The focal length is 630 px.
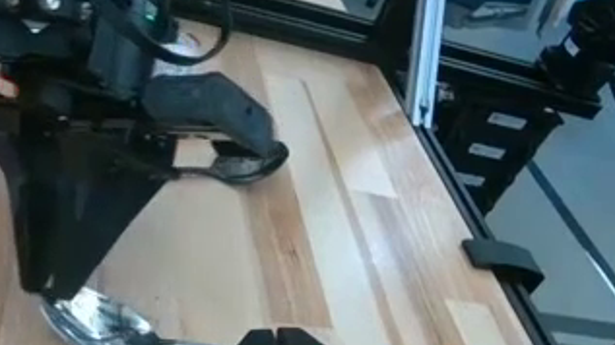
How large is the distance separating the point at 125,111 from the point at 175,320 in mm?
114

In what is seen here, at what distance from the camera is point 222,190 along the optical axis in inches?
16.39

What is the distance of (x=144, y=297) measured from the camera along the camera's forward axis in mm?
318

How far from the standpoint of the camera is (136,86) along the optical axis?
10.09 inches

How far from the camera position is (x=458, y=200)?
1.713 ft

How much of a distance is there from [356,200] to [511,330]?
0.136 meters

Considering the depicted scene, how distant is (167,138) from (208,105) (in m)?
0.048

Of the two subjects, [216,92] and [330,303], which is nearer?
[216,92]

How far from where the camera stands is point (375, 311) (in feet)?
1.239

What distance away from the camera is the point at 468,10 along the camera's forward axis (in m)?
2.636

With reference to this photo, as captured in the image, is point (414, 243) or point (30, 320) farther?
point (414, 243)

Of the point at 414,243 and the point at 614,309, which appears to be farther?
the point at 614,309

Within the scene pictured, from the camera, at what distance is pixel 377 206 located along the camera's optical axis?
1.544ft

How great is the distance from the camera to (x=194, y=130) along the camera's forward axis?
24.8 cm

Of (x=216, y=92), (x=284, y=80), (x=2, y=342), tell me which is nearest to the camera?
(x=216, y=92)

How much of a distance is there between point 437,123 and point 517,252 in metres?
0.280

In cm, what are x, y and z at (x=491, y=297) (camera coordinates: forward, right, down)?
(43.3, 12.2, 8.5)

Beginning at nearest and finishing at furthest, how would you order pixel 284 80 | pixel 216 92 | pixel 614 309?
pixel 216 92 < pixel 284 80 < pixel 614 309

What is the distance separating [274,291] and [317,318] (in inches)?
1.13

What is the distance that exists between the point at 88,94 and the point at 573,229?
2464 mm

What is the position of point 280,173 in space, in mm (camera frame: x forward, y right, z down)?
(459, -21, 1)

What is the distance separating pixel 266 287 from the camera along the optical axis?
1.175ft

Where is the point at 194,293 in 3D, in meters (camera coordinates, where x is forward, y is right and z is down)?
(0.334, -0.061, 0.066)
